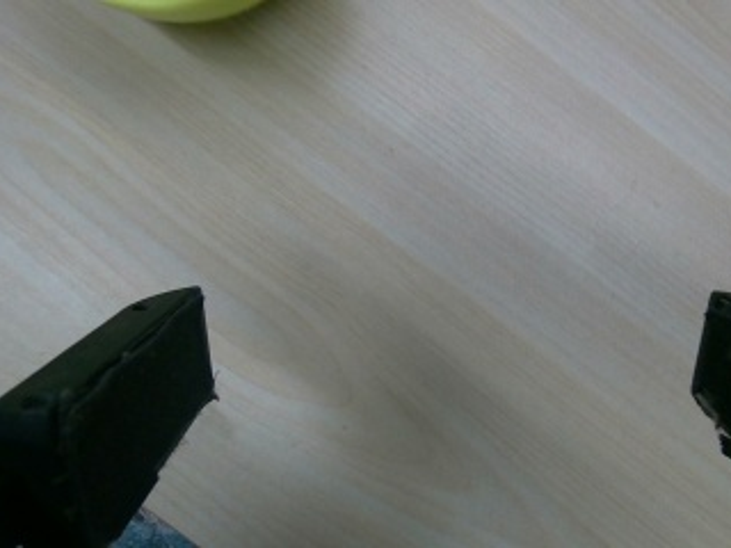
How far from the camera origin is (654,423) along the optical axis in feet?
0.50

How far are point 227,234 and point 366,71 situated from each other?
0.225ft

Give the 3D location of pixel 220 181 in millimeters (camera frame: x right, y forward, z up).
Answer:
(-45, 160, 29)

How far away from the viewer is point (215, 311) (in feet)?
0.52

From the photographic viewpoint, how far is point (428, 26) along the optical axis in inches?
6.35

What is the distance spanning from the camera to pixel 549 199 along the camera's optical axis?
157 mm

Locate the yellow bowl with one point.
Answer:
(183, 7)

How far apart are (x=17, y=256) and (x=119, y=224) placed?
32 millimetres

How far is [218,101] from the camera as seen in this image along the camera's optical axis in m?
0.16

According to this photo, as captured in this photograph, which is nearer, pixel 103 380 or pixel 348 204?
pixel 103 380

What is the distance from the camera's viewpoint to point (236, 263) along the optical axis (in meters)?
0.16

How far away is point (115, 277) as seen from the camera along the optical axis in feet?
0.52

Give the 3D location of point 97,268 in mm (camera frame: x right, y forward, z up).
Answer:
(-82, 159, 2)

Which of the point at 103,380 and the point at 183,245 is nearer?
the point at 103,380

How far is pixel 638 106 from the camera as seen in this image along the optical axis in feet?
0.52

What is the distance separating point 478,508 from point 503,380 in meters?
0.04

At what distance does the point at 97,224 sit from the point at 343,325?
0.270 feet

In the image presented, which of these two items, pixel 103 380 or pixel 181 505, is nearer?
pixel 103 380
